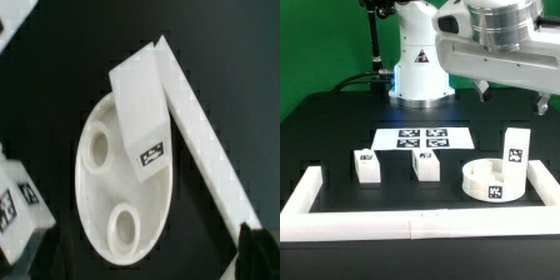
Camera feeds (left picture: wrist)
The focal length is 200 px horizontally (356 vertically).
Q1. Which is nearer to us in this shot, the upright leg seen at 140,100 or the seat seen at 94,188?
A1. the upright leg

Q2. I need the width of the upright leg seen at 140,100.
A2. 3.6 cm

